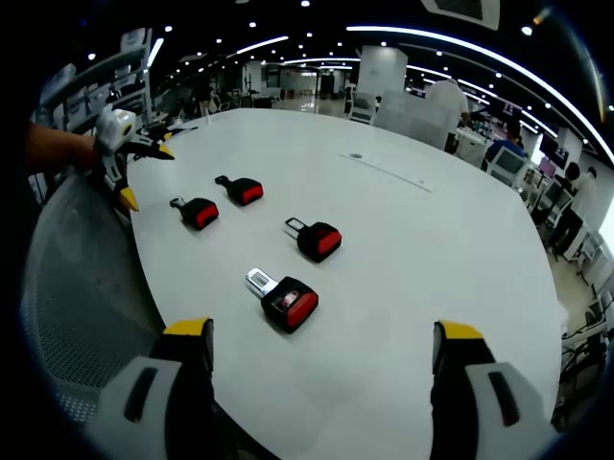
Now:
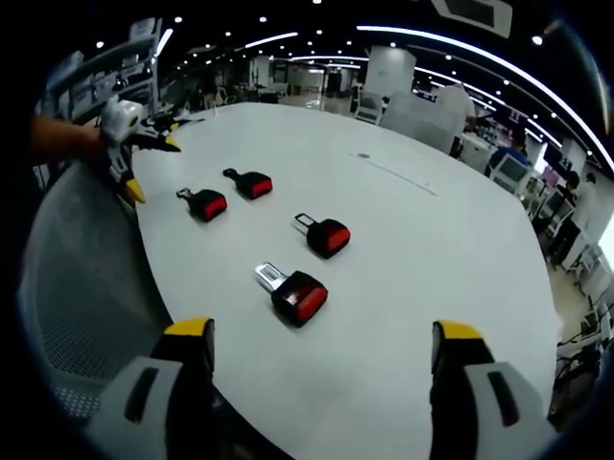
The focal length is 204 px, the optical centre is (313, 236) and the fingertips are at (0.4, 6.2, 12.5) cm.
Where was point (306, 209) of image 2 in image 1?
[297, 213]
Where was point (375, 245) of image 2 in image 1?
[368, 247]
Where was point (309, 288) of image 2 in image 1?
[298, 294]
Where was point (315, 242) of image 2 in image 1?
[305, 247]
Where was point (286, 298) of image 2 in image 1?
[275, 305]
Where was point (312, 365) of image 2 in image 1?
[304, 371]
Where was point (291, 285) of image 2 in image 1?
[280, 291]
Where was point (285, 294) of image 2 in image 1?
[274, 301]
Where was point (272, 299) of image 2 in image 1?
[262, 305]
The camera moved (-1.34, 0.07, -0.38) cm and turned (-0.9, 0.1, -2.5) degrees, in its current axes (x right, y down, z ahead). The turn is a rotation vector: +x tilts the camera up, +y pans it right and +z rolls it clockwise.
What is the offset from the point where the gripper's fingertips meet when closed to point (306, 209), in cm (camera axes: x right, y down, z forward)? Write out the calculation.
Match in image 1: (297, 213)
Lens distortion: small
With the camera's turn undone = (297, 213) rotated by (0.9, -0.1, 2.5) degrees = (298, 209)
Disparity in x = 298 - 306 = -8 px, too small to triangulate
Depth by eye ≈ 35.1 cm
Right of the camera = (x - centre x) × depth / focal length = (306 - 313) × 35.1 / 204 = -1.2 cm
Down from the camera = (y - centre y) × depth / focal length = (209 - 236) × 35.1 / 204 = -4.6 cm
From the fingertips = (right, down, depth) - fingertips = (-1.2, -4.6, 35.1) - (0.4, 6.2, 12.5) = (-1.6, -10.8, 22.6) cm
Between the fingers? no
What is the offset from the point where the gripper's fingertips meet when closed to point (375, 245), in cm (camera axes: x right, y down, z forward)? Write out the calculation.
Match in image 1: (368, 247)
Lens distortion: small
With the camera's turn undone = (368, 247) rotated by (0.9, -0.1, 2.5) degrees = (367, 246)
Disparity in x = 367 - 375 = -8 px, too small to triangulate
Depth by eye ≈ 30.0 cm
Right of the camera ≈ 9.5 cm
Down from the camera ≈ 1.5 cm
From the fingertips = (right, down, depth) - fingertips = (9.5, 1.5, 30.0) - (0.4, 6.2, 12.5) = (9.1, -4.7, 17.5) cm
Between the fingers? no
